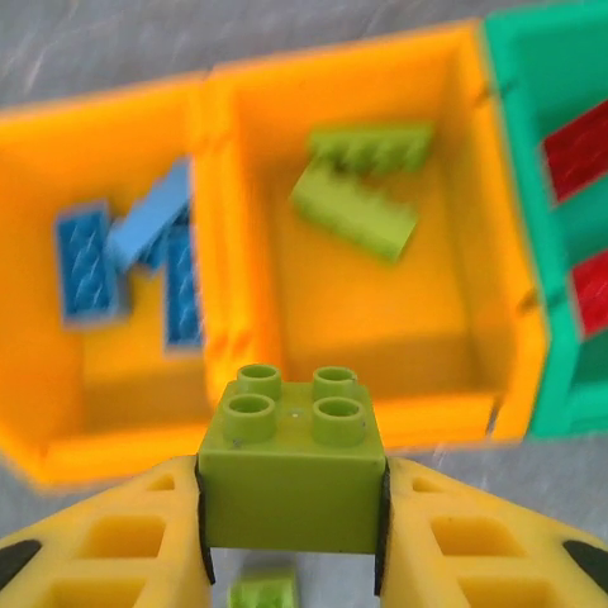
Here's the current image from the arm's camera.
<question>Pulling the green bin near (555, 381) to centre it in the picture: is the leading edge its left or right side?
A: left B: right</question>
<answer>A</answer>
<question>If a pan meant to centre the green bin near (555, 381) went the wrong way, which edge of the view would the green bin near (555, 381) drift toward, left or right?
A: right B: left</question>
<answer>A</answer>
